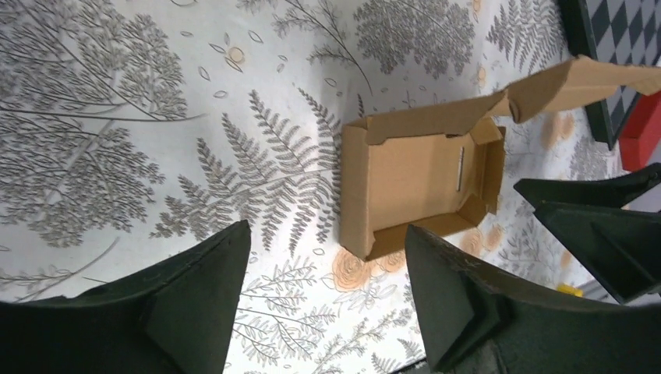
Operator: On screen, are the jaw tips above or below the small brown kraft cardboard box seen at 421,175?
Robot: below
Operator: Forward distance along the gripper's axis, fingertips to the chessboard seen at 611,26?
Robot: 0.283 m
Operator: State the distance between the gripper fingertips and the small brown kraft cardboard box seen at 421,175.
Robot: 0.140 m
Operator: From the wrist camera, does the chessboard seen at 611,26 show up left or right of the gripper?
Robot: right
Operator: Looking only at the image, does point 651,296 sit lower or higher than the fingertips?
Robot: lower
